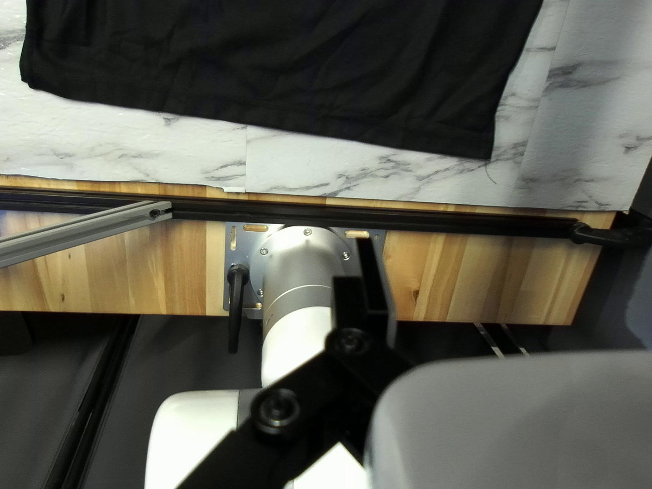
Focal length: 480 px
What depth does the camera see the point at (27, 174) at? Approx. 19.0 inches.
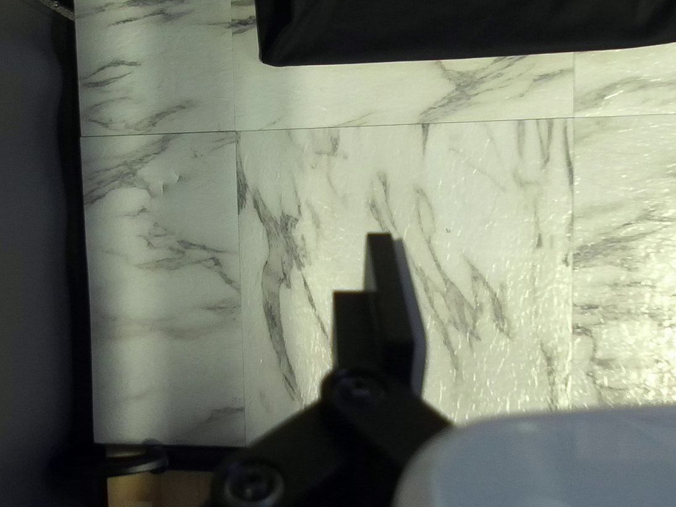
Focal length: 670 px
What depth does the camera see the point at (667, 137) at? Approx. 23.5 inches.
